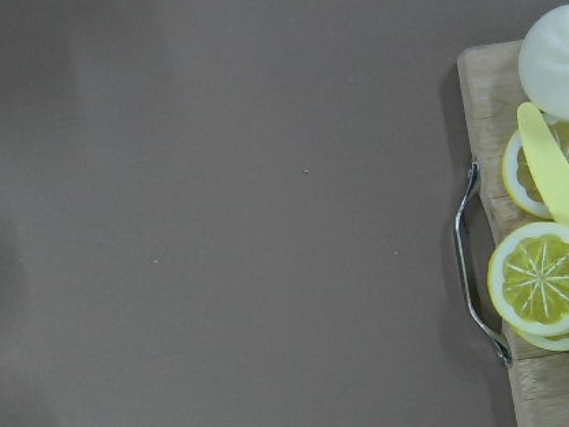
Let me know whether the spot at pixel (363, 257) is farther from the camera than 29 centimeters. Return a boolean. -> True
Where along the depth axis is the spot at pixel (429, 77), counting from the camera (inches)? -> 14.6 inches
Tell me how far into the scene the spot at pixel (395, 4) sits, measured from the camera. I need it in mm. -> 377 millimeters
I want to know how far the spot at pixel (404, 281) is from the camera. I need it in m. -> 0.360 meters
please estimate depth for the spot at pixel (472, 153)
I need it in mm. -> 362 millimeters
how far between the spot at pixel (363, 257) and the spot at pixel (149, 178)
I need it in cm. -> 13.1 centimeters
